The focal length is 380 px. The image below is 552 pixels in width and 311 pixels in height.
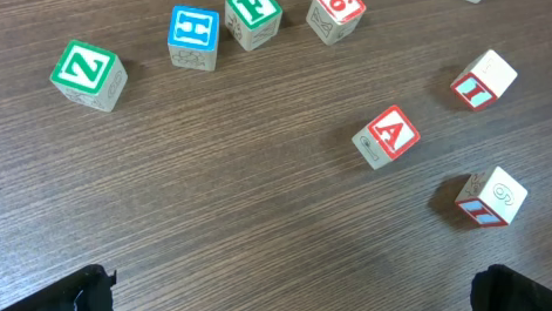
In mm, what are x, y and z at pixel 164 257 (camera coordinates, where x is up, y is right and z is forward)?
(-63, -69, 242)

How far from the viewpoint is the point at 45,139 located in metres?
0.249

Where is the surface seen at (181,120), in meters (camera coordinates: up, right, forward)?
(0.024, -0.064, 0.264)

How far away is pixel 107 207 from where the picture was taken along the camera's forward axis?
24.5cm

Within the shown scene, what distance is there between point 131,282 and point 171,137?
93 mm

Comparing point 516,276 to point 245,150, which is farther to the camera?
point 245,150

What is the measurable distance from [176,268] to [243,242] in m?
0.044

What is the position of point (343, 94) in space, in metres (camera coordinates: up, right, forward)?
(0.046, 0.052, 0.286)

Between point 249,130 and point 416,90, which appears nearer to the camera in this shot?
point 249,130

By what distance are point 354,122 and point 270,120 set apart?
2.49 inches

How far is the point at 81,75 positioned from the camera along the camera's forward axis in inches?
9.10

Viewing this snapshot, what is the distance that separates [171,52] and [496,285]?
230 mm

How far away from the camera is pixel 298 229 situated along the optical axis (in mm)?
257

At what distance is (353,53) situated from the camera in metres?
0.296

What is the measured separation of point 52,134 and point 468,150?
0.296 meters

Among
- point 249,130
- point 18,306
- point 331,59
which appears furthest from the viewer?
point 331,59

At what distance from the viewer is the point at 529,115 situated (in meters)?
0.305

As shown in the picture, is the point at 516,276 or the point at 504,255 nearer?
the point at 516,276

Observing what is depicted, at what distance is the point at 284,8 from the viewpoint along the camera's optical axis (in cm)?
29.7

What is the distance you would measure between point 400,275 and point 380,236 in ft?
0.096

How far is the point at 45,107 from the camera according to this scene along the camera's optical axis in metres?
0.254

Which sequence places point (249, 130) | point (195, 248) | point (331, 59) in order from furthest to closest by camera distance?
point (331, 59) > point (249, 130) > point (195, 248)

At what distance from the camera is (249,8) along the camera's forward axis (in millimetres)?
258
